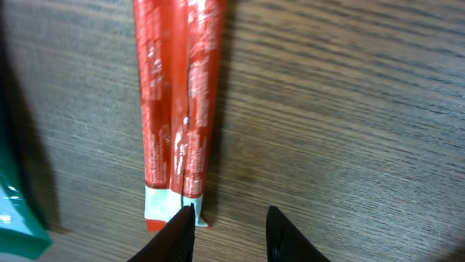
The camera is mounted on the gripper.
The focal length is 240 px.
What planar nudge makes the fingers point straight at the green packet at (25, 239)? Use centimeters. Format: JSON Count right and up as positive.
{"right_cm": -12.7, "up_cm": -5.0}
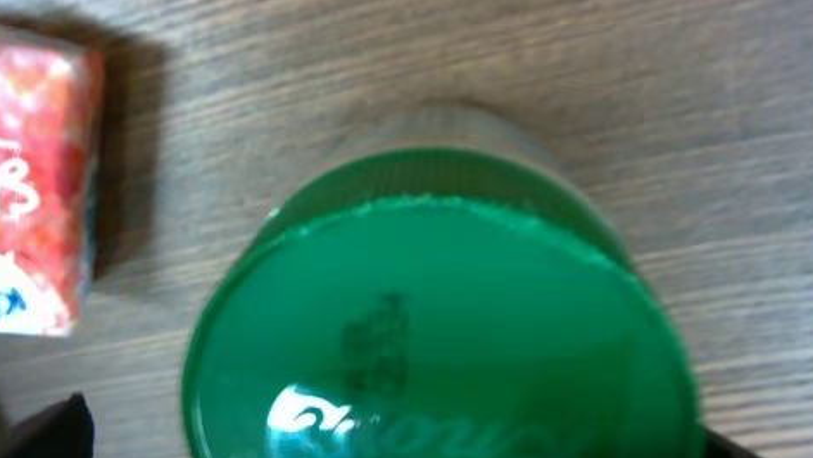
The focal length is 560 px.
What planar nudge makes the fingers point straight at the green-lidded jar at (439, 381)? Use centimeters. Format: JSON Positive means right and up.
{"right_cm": 1.0, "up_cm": 2.4}
